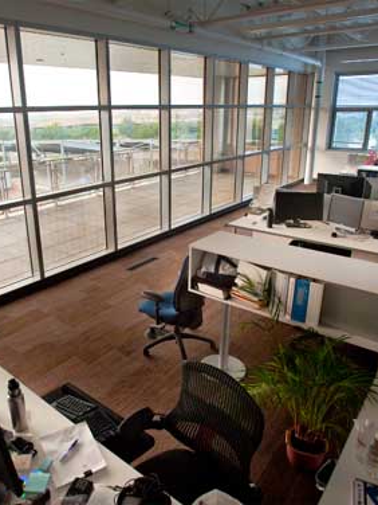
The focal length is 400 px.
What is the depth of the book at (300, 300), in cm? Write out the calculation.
Edges: (302, 277), (297, 322)
Actual size ≈ 26.7 cm
Size in pixels = √((302 - 297)² + (322 - 277)²) = 45 px
Distance from the camera = focal length × actual size / size in pixels = 400 × 26.7 / 45 = 237.3 cm
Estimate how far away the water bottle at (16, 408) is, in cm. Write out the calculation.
Edges: (14, 378), (19, 433)
Actual size ≈ 24.0 cm
Size in pixels = √((19 - 14)² + (433 - 378)²) = 55 px
Distance from the camera = focal length × actual size / size in pixels = 400 × 24.0 / 55 = 174.5 cm
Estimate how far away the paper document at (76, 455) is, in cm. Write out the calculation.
Edges: (40, 464), (97, 441)
Actual size ≈ 25.4 cm
Size in pixels = √((97 - 40)² + (464 - 441)²) = 61 px
Distance from the camera = focal length × actual size / size in pixels = 400 × 25.4 / 61 = 166.6 cm
